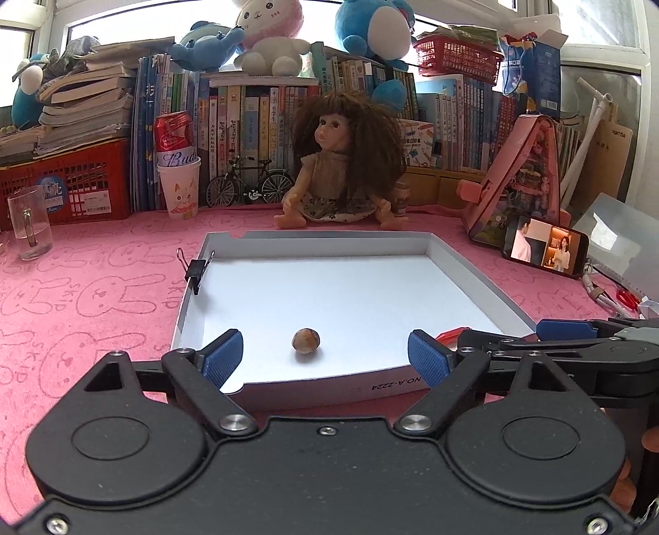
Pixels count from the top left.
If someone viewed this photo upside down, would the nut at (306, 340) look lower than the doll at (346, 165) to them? no
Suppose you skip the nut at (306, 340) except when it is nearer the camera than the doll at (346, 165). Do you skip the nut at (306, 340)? no
